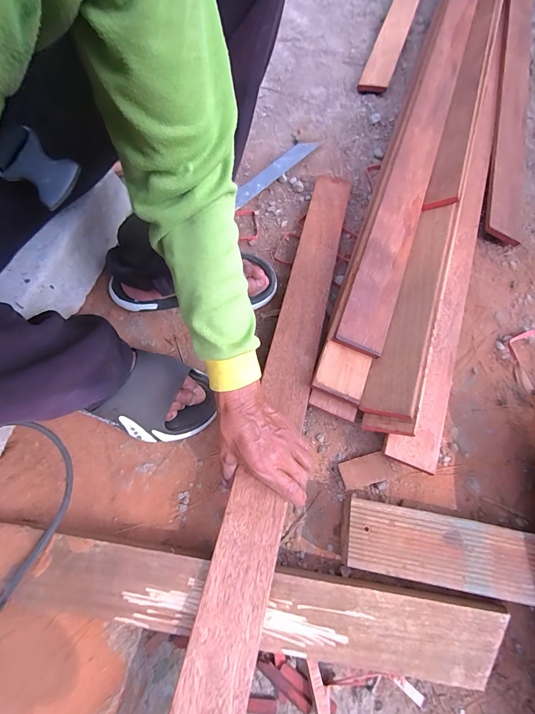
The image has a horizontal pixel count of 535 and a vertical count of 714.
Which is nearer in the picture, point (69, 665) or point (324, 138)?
point (69, 665)

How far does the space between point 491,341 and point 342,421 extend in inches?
10.69

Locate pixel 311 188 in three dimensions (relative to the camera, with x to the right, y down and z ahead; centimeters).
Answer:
(8.5, -32.2, 63.1)

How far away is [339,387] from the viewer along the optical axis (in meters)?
0.415

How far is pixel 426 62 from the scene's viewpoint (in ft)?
2.266

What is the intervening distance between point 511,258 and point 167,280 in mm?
568

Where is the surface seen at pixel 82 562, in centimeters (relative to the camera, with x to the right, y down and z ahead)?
(-19.5, 21.6, 34.8)

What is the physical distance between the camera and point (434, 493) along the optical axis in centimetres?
42.4

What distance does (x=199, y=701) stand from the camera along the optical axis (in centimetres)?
29.1

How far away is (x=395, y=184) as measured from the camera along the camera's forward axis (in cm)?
53.0

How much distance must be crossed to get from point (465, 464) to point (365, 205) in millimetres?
463

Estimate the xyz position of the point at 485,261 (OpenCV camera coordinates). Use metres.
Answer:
(0.371, -0.163, 0.563)

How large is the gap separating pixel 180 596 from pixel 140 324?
13.91 inches

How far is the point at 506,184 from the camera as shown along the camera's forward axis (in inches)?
22.74

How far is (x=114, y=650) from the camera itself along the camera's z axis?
14.19 inches

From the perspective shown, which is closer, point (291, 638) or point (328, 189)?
point (291, 638)

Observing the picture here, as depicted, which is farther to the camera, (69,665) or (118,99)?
(69,665)

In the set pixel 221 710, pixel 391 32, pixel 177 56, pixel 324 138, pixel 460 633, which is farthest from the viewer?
pixel 391 32

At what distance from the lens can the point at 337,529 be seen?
0.406 m

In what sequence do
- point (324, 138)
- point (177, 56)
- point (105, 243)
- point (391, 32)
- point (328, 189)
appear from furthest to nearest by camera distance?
point (391, 32) > point (324, 138) > point (328, 189) > point (105, 243) > point (177, 56)

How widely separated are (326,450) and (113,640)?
32.2 cm

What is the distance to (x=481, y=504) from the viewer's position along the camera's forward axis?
1.365 feet

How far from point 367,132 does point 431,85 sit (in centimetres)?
13.3
